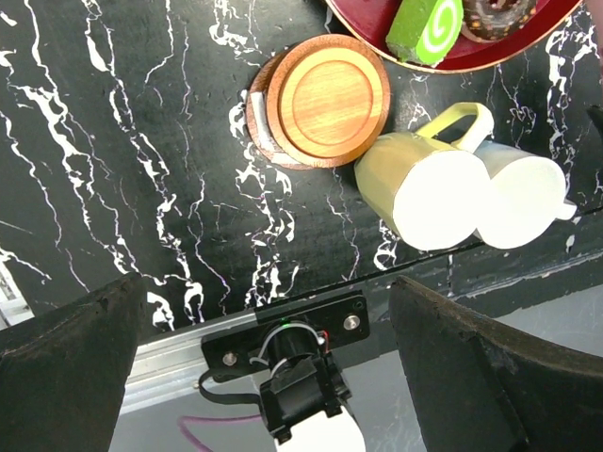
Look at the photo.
Horizontally in the photo, is the path from the pale yellow mug at pixel (422, 174) to the brown round coaster at pixel (267, 146) to the right or to the left?
A. left
B. right
A
The pale yellow mug at pixel (422, 174) is the goal: which vertical direction on screen gets the green swirl roll there?
A. up
B. down
B
Is the claw currently positioned left of the white mug at pixel (525, 206)?
A. No
B. Yes
B
Should the robot move its gripper left or right to line up with the green swirl roll?
A. left
B. right
B
Using the brown round coaster at pixel (267, 146) as the anchor, which vertical direction in the image is the green swirl roll? Choose up or down.
A. up
B. down
A
Tell me whether the white mug at pixel (525, 206) needs to go down or up in the image to reach the green swirl roll.
A. up
B. down
A
